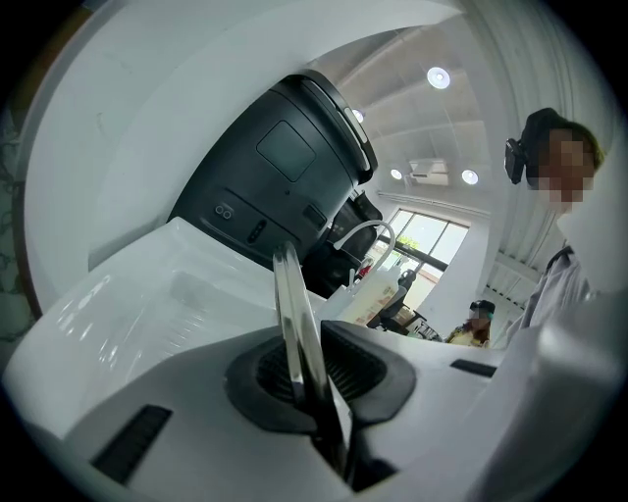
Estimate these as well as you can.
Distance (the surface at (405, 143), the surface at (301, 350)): 239 in
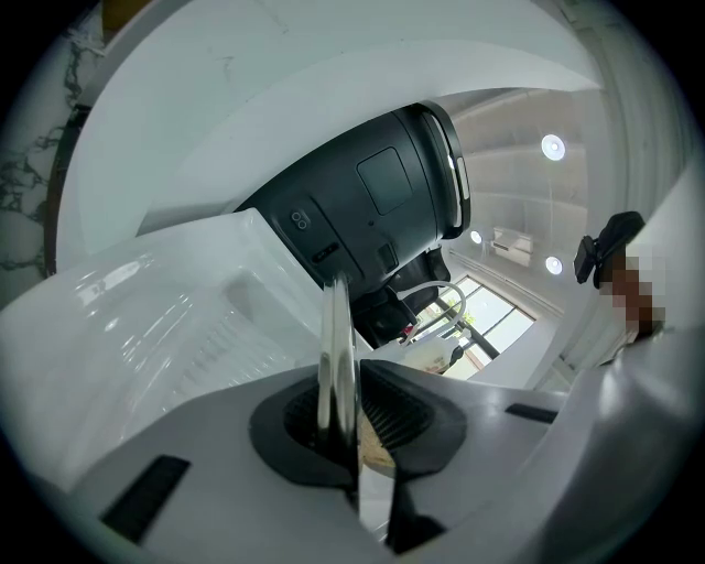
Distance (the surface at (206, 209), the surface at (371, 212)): 15 in
